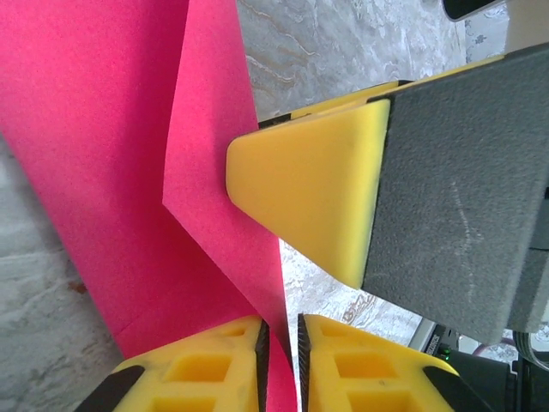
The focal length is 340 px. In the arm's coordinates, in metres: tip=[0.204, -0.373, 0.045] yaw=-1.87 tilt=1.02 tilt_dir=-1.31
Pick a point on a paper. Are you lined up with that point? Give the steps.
Paper: at (94, 76)
Spot straight below the gripper: (283, 333)
Gap right in the picture ≈ -0.040 m
Gap up in the picture ≈ 0.065 m
Picture right, in the arm's axes = (cos(yaw), sin(yaw)) = (cos(-1.87), sin(-1.87)) = (-0.295, -0.956)
Picture up, in the arm's axes = (-sin(yaw), cos(yaw)) = (0.956, -0.295)
Move = gap right × picture right + gap up × picture up = -0.040 × (-0.295, -0.956) + 0.065 × (0.956, -0.295) = (0.074, 0.019) m
Goal = tip + move = (0.204, -0.373) + (0.074, 0.019) = (0.278, -0.354) m
Distance to move = √(0.074² + 0.019²) = 0.076 m
Lined up (within 0.02 m)? 0.076 ≥ 0.02, so no
